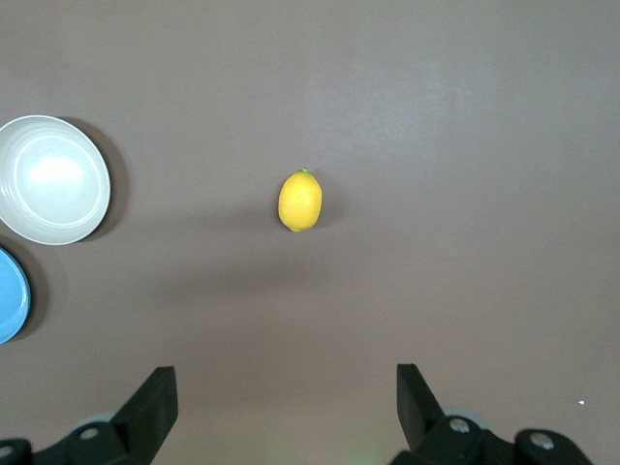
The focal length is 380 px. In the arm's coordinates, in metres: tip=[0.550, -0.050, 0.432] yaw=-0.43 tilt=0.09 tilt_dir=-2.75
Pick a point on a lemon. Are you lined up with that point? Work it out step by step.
Lemon: at (300, 202)
Where the gripper would land: (320, 221)
Gap right in the image ≈ -0.025 m
Gap up in the image ≈ 0.035 m
Image right, in the arm's axes = (cos(yaw), sin(yaw)) = (cos(-0.43), sin(-0.43)) = (0.909, -0.417)
Image up, in the arm's axes = (-sin(yaw), cos(yaw)) = (0.417, 0.909)
Move = gap right * image right + gap up * image up = -0.025 * (0.909, -0.417) + 0.035 * (0.417, 0.909) = (-0.008, 0.042) m
New position = tip + move = (0.550, -0.050) + (-0.008, 0.042) = (0.542, -0.008) m
Distance to move = sqrt((-0.008)^2 + 0.042^2) = 0.043 m
Lined up (within 0.02 m)? 0.043 >= 0.02, so no
